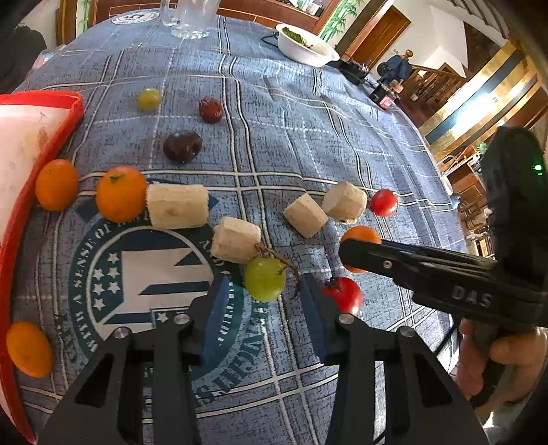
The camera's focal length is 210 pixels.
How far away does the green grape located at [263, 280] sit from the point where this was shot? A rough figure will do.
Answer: 12 cm
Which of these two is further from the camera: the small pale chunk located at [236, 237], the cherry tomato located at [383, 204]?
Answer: The cherry tomato
